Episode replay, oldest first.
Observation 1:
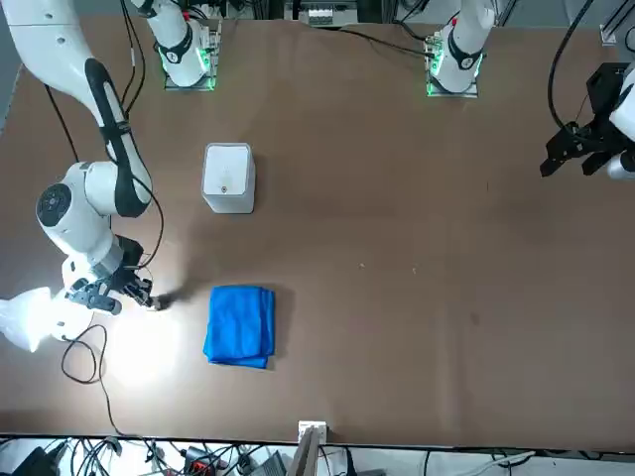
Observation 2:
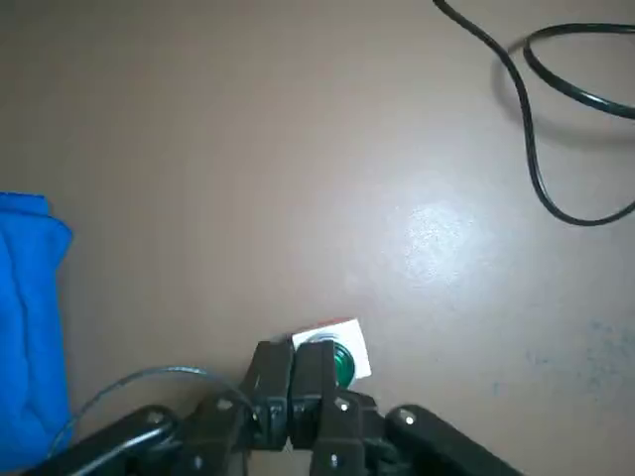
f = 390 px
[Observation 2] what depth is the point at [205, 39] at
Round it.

27 cm

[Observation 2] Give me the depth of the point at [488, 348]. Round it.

24 cm

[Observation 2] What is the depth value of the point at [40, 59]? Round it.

28 cm

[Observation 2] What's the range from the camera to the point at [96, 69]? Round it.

28 cm

